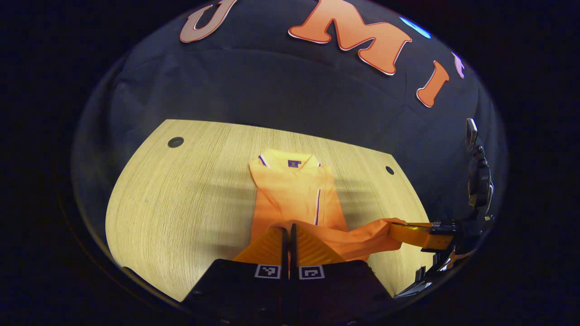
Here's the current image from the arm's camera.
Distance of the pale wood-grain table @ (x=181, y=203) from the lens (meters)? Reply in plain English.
Seen from the camera, the pale wood-grain table @ (x=181, y=203) lies at a depth of 0.250 meters.

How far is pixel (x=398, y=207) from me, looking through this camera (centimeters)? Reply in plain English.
The distance between the lens and pixel (x=398, y=207) is 40.7 centimeters.

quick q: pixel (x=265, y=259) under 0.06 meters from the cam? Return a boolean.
False

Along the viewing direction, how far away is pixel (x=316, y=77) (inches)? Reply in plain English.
The distance between the lens and pixel (x=316, y=77) is 13.6 inches.

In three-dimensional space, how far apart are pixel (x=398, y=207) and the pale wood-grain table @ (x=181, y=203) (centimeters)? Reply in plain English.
The 3D distance between pixel (x=398, y=207) and the pale wood-grain table @ (x=181, y=203) comes to 66.7 centimeters.

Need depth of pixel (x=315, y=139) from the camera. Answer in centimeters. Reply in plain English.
Pixel (x=315, y=139) sits 58.7 centimeters from the camera.

